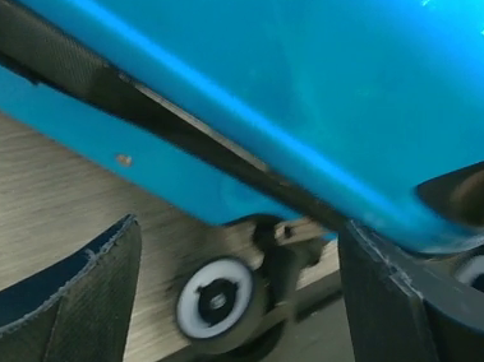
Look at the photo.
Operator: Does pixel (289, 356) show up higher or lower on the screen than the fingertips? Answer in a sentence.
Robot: In the frame, pixel (289, 356) appears lower than the fingertips.
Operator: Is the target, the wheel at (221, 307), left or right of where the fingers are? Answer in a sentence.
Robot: Relative to my fingers, the wheel at (221, 307) is on my left.
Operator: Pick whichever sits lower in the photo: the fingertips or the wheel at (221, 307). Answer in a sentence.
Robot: In the photo, the wheel at (221, 307) appears lower than the fingertips.
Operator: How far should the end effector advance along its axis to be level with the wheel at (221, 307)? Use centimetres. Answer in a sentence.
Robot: The axial distance from the jaws to the wheel at (221, 307) is 3.2 cm.
